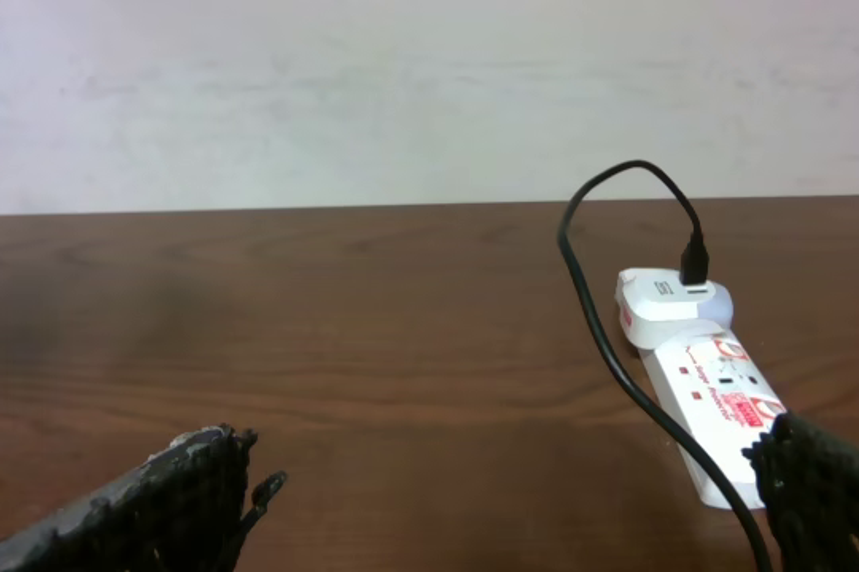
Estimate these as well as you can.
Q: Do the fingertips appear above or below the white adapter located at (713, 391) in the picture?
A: below
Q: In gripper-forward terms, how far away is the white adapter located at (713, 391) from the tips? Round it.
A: 18 cm
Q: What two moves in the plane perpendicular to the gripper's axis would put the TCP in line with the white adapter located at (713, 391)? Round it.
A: 13 cm right and 11 cm down
